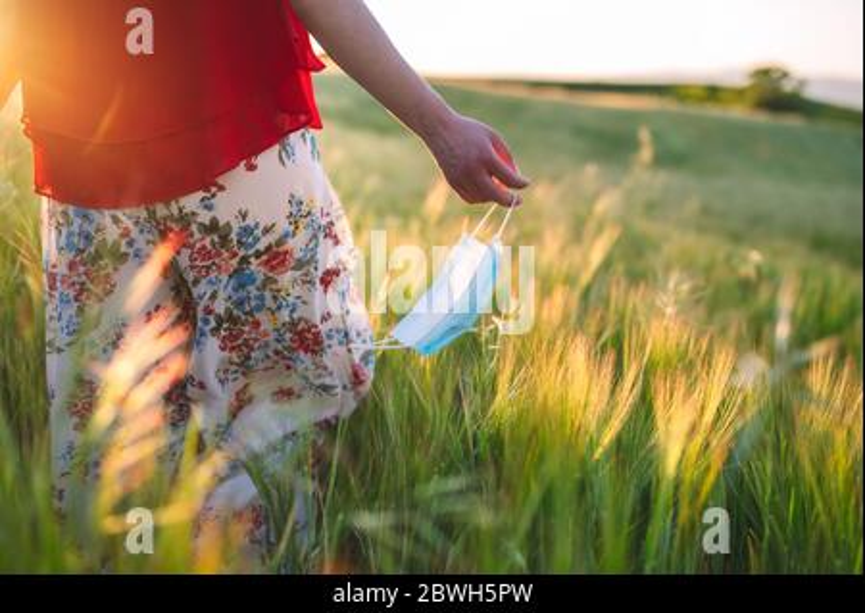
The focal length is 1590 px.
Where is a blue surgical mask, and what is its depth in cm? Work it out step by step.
Pixel: (452, 294)
Edges: (412, 348), (512, 208)
Apparent span = √((512 - 412)² + (348 - 208)²) = 172 px
Real span ≈ 20.6 cm
Depth = focal length · real span / apparent span = 1590 · 20.6 / 172 = 190.4 cm
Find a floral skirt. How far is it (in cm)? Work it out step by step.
Pixel: (223, 300)
Edges: (47, 339), (350, 281)
Apparent span = √((350 - 47)² + (339 - 281)²) = 309 px
Real span ≈ 37.8 cm
Depth = focal length · real span / apparent span = 1590 · 37.8 / 309 = 194.5 cm
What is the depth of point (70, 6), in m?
1.826
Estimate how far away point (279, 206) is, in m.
1.888
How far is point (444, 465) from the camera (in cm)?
187.0
